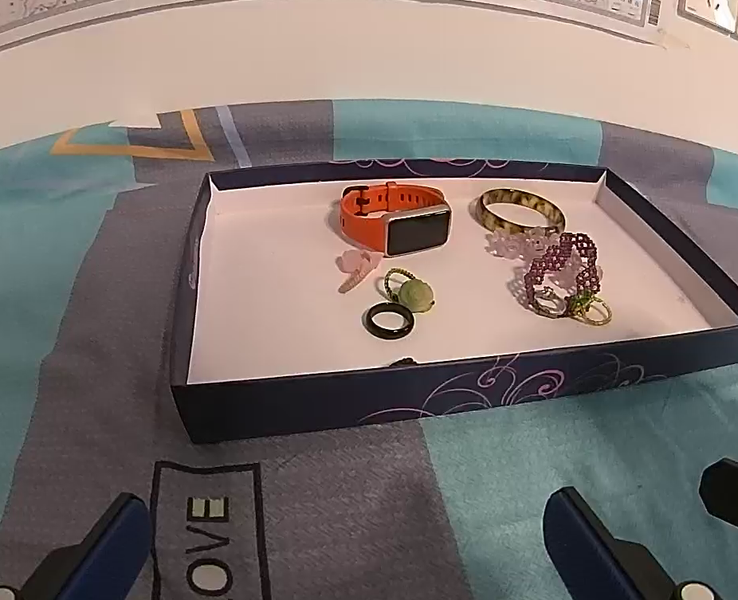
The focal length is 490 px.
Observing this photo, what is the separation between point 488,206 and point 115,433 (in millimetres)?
271

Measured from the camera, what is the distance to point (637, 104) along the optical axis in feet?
1.37

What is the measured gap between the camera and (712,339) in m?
0.20

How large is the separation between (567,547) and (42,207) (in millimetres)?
423

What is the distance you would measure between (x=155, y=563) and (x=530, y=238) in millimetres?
252

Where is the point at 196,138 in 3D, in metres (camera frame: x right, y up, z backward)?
(-0.137, 0.135, -0.367)

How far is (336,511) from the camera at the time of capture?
0.505 ft

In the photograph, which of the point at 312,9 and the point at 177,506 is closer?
the point at 177,506

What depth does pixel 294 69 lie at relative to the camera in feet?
1.21

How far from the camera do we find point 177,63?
0.34 m

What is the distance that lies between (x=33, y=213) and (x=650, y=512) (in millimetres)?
450

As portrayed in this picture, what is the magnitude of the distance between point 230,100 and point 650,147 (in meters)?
0.40

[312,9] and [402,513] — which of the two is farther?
[312,9]

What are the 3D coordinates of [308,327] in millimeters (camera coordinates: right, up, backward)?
(-28, -13, -223)

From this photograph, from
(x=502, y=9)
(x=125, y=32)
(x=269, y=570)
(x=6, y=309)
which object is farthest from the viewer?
(x=502, y=9)

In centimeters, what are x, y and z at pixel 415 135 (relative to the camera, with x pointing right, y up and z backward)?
(4.0, 13.9, -39.4)

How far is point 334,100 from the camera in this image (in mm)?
380

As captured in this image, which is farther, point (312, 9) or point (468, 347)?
point (312, 9)

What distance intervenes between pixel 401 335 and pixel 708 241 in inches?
11.66

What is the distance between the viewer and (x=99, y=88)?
341mm

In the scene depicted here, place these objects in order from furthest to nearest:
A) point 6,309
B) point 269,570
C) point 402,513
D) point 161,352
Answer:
point 6,309 → point 161,352 → point 402,513 → point 269,570

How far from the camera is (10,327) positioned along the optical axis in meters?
0.21

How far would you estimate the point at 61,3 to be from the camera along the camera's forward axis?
0.941 ft
